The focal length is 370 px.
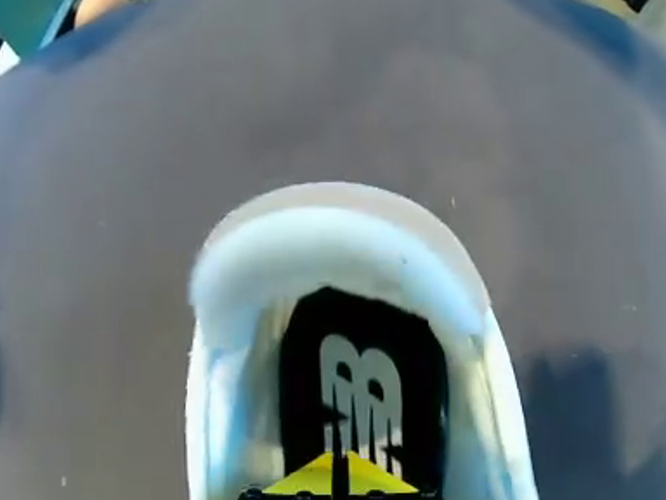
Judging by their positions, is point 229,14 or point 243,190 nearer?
point 243,190

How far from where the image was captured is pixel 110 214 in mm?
191

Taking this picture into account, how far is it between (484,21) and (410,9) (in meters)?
0.053

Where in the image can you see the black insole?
[363,384]

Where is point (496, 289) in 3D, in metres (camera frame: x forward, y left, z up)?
(0.162, -0.078, -0.017)

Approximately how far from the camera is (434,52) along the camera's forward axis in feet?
0.667

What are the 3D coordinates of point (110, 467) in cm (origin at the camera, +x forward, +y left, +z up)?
(15.2, 12.9, -11.6)

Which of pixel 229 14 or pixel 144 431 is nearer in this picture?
pixel 144 431

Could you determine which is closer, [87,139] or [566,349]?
[566,349]

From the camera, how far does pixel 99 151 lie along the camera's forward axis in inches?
8.11

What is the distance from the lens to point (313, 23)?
218 mm

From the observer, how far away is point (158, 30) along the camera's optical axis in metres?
0.236

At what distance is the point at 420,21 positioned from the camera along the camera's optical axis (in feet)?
0.698

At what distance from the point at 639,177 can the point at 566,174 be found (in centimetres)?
6.4

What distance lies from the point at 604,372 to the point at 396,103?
0.603 feet

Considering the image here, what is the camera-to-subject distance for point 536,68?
19.7 centimetres

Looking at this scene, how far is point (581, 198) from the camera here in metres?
0.171
